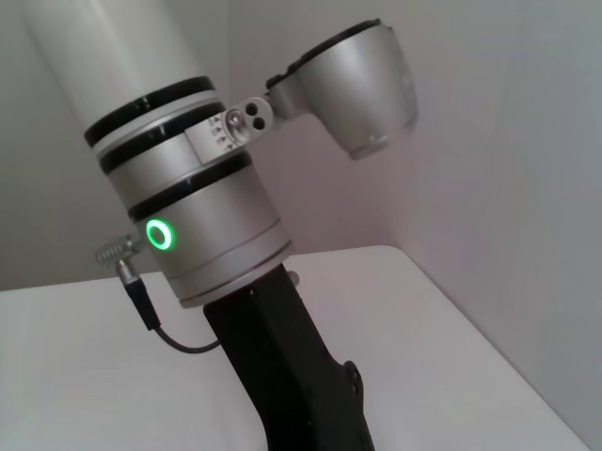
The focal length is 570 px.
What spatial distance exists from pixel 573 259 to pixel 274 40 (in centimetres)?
68.3

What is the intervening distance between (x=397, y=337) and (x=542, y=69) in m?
0.306

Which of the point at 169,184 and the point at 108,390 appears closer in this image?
the point at 169,184

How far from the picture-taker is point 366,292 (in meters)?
0.695

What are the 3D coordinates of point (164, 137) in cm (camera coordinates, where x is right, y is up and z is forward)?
(-6.2, 3.9, 24.9)

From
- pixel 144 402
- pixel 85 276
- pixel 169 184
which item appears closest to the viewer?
pixel 169 184

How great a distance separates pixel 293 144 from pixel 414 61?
39.9 cm

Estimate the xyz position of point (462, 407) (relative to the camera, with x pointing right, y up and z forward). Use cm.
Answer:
(14.7, -17.2, 54.6)

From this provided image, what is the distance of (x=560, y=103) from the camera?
0.493 m

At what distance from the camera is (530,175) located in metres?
0.538

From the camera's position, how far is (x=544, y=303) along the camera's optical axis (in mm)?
549

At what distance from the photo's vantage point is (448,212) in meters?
0.661

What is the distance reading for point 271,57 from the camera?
103.4 centimetres

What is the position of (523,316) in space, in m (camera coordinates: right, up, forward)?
(0.218, -0.090, 0.578)

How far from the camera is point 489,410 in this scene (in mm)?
547

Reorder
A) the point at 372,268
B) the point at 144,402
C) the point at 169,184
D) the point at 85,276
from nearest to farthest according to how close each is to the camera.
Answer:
the point at 169,184, the point at 144,402, the point at 372,268, the point at 85,276

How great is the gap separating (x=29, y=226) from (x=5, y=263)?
8.8 cm

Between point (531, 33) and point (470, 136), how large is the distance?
12.4cm

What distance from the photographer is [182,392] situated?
20.12 inches

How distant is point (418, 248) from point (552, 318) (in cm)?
21.6

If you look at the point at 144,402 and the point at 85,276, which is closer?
the point at 144,402

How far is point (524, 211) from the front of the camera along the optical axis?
552 millimetres

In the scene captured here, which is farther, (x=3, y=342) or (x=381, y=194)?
(x=381, y=194)
